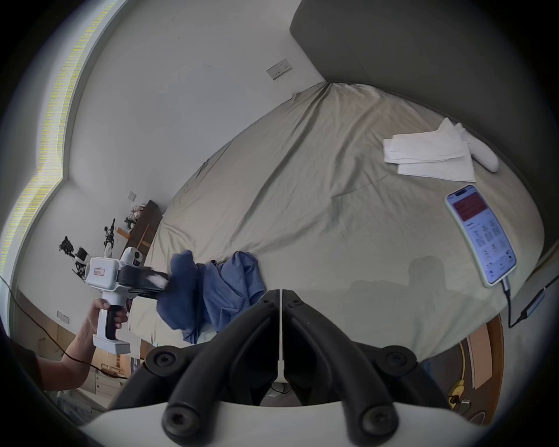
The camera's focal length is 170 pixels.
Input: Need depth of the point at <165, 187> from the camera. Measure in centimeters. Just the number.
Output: 161.8
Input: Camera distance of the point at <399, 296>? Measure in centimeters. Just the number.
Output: 15.6
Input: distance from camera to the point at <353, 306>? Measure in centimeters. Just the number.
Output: 18.7
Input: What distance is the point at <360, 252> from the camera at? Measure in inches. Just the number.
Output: 8.7
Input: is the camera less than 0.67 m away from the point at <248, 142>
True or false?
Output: False
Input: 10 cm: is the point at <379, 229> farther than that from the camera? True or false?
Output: True
